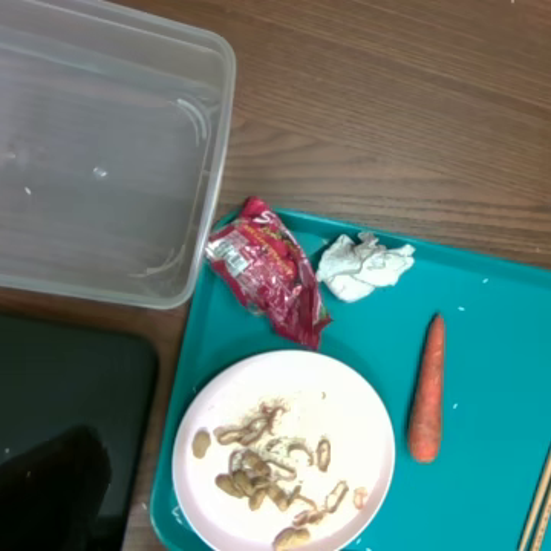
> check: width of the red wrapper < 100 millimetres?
yes
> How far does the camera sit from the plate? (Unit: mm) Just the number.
428
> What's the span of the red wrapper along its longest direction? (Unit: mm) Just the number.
118
